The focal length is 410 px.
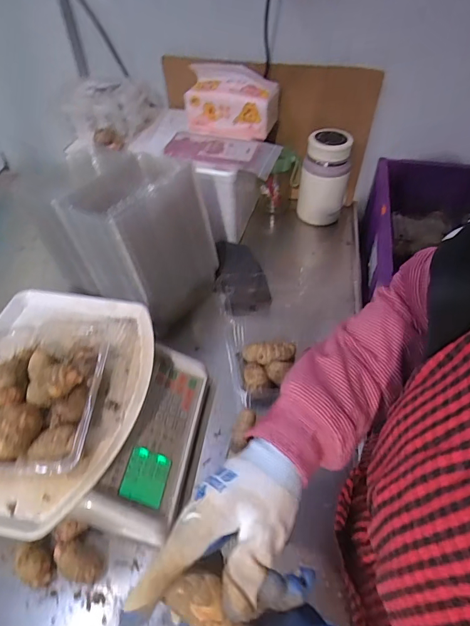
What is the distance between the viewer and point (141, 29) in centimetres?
85.4

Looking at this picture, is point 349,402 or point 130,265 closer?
point 349,402

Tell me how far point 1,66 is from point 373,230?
3.674ft

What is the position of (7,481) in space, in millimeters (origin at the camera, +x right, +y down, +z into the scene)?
(-230, 170, 410)

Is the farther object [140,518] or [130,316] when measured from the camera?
[130,316]

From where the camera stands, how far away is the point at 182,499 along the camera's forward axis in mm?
497

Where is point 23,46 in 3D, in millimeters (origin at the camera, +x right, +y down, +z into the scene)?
(-544, -688, 1043)

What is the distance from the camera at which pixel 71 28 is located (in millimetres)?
905

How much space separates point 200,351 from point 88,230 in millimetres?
256

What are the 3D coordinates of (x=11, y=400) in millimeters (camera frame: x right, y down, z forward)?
(-230, 91, 418)

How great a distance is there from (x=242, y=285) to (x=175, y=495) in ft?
1.24

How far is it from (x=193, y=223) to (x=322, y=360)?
1.224ft

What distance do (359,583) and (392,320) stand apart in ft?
0.80

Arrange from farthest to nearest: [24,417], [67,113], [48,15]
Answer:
[48,15]
[67,113]
[24,417]

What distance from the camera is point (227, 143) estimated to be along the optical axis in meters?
0.74

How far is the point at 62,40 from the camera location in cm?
97.7

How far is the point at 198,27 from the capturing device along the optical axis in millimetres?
838

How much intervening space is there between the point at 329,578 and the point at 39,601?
0.32 m

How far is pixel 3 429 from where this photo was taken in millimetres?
380

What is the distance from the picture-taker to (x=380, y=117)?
0.86m

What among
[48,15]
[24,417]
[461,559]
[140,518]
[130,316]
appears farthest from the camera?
[48,15]

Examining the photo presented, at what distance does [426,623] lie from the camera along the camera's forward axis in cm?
21.9

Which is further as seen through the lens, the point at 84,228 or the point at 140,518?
the point at 84,228
